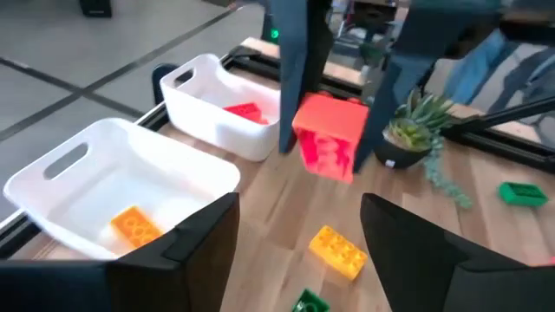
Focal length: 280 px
> In the camera's view, shifting the gripper which way, left or right, would narrow the sideways gap to the yellow block at [330, 246]? Return JSON.
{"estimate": "right"}
> With only the camera's flash lighting them and equally reflective surfaces, which should I tell someone will look dimmer, the red-orange block at [330, 118] or the yellow block at [330, 246]? Return JSON.
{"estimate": "the yellow block"}
> Switching sharp focus from the yellow block at [330, 246] to the red-orange block at [330, 118], should the focus distance move farther or nearer? Return JSON.
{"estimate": "nearer"}
